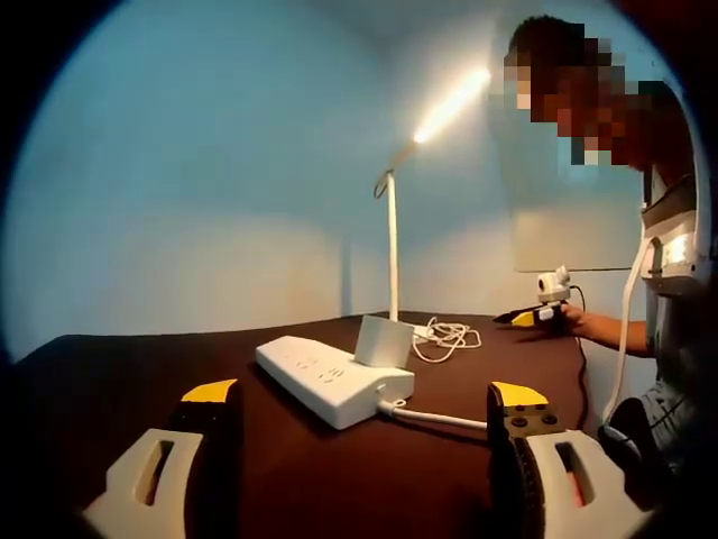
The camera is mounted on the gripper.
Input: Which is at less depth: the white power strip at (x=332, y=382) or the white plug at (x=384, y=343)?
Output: the white power strip
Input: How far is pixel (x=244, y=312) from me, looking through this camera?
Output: ~57.0 cm
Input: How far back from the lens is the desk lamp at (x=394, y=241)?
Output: ~54.4 cm
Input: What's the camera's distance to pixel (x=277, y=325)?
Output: ~64.5 cm
